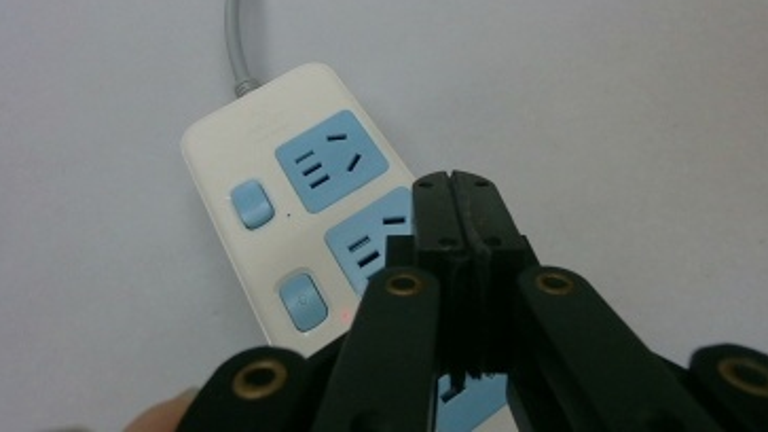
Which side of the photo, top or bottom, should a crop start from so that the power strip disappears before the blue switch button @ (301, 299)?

top

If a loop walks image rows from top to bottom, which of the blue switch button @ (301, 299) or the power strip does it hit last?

the blue switch button

